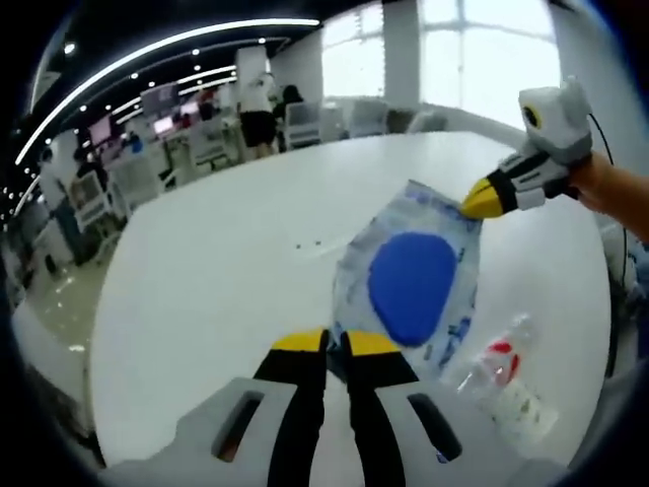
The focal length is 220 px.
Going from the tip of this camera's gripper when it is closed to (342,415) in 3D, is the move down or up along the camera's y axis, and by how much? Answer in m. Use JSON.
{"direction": "down", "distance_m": 0.121}

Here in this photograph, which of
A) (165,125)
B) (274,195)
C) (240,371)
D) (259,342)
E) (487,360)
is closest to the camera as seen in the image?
(487,360)

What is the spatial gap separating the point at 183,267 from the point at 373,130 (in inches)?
95.86

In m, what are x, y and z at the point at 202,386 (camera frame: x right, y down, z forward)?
(-0.151, 0.170, 0.171)

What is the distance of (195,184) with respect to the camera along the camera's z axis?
65.7cm

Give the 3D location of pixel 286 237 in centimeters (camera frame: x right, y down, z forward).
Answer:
(-8.4, -0.2, 38.1)

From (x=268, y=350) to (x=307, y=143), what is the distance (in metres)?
2.63

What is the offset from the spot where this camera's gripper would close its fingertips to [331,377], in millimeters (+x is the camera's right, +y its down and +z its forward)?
(0, 94, 66)

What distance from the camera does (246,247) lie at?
1.197ft

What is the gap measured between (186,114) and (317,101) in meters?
3.73

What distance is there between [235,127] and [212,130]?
31.6cm

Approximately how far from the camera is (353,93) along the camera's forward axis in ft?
10.33

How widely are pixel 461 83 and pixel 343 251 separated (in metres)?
2.65

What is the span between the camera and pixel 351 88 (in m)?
3.12

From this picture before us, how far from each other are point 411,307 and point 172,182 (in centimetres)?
256.2

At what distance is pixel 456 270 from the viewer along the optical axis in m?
0.18

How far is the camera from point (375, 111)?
211.3 centimetres

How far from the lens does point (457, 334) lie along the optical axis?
0.491 feet

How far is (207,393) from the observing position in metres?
0.17

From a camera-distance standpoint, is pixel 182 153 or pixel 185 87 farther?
pixel 185 87

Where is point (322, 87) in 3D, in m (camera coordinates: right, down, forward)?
(-0.211, -3.151, 3.699)

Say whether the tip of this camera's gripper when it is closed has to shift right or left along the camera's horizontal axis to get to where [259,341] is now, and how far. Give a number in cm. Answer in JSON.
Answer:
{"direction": "left", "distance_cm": 8.6}

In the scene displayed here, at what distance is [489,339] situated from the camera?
19.6cm

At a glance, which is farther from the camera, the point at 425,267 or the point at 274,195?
the point at 274,195

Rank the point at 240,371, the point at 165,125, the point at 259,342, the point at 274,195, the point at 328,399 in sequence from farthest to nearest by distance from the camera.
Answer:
the point at 165,125 > the point at 274,195 > the point at 259,342 > the point at 240,371 > the point at 328,399

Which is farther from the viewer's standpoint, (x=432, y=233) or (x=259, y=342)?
(x=259, y=342)

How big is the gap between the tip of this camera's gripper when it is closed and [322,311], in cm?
14.2
